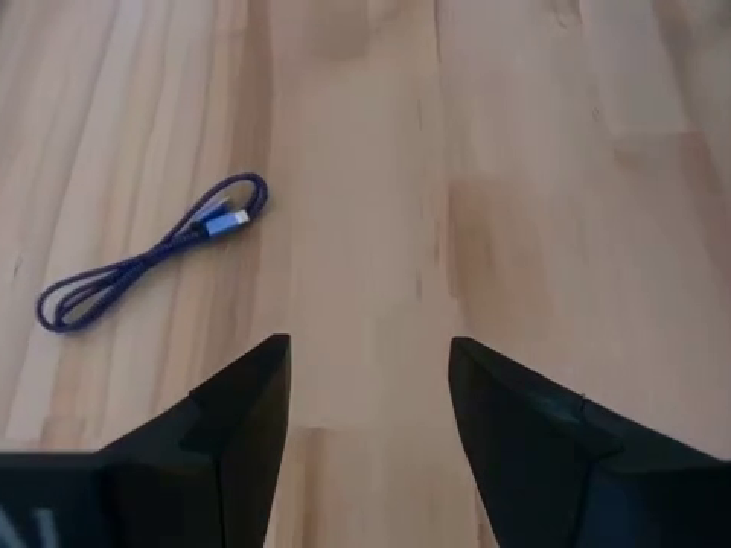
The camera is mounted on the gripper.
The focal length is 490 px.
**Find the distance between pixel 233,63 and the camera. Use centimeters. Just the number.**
35

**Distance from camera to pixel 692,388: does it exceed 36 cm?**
no

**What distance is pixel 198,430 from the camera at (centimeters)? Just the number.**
6

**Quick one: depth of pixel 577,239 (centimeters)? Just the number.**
27

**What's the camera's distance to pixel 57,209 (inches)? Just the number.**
12

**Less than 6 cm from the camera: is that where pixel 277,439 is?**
no

